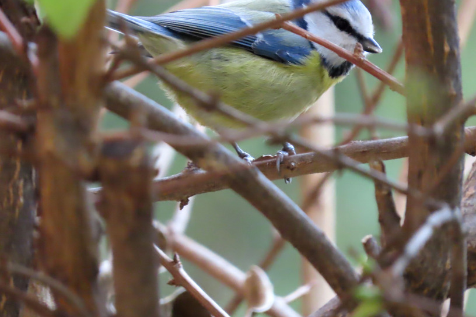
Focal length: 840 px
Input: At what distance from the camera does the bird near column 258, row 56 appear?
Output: approx. 31 cm
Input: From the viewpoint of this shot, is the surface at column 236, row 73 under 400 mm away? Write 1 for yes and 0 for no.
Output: 1
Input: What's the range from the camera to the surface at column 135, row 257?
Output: approx. 15 cm
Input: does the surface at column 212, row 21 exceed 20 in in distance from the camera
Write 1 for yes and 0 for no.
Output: 0
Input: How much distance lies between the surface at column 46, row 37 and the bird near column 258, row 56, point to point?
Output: approx. 17 cm
